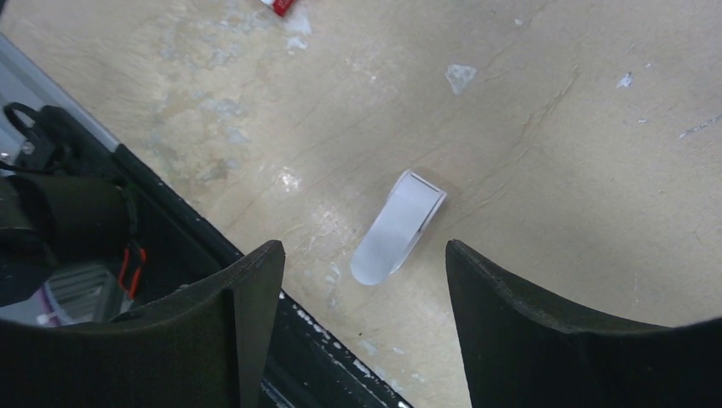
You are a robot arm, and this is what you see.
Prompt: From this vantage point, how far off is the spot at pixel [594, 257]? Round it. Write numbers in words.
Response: twenty centimetres

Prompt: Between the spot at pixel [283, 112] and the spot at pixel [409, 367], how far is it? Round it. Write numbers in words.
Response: nineteen centimetres

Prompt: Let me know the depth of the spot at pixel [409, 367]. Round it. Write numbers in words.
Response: twenty-four centimetres

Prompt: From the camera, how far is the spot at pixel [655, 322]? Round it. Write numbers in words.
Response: twenty centimetres

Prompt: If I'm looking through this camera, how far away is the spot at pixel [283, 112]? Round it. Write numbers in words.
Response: twenty-four centimetres

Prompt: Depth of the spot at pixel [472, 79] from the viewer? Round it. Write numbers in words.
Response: twenty-one centimetres

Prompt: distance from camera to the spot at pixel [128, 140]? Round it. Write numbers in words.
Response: twenty-eight centimetres

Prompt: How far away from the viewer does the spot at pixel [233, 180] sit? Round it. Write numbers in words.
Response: twenty-six centimetres

